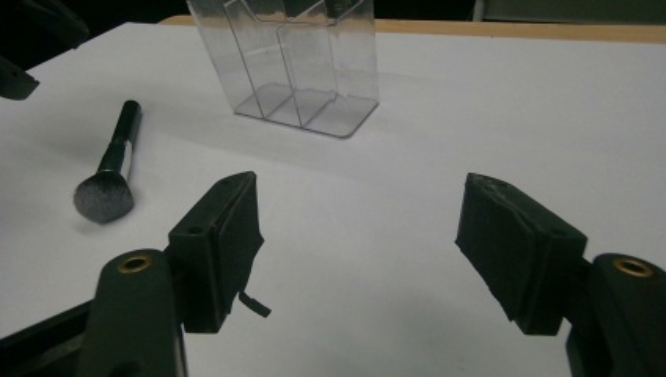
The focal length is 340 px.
Question: how far the surface at column 131, row 63 from the brush located at column 110, row 168
A: 27.6 cm
B: 8.4 cm
C: 50.1 cm
D: 15.2 cm
Answer: A

Question: Tell me the distance from the viewpoint to the brush located at column 110, row 168.
A: 13.5 cm
B: 24.8 cm
Answer: B

Question: Estimate how far from the lens the surface at column 60, row 190 is.
A: 27.0 cm
B: 53.2 cm
C: 37.9 cm
Answer: A

Question: What is the distance between the camera and the surface at column 131, row 63?
A: 31.9 cm
B: 45.2 cm
C: 22.4 cm
Answer: B

Question: Of the surface at column 363, row 248 and the surface at column 314, row 192, which is a longer way from the camera?
A: the surface at column 314, row 192
B: the surface at column 363, row 248
Answer: A

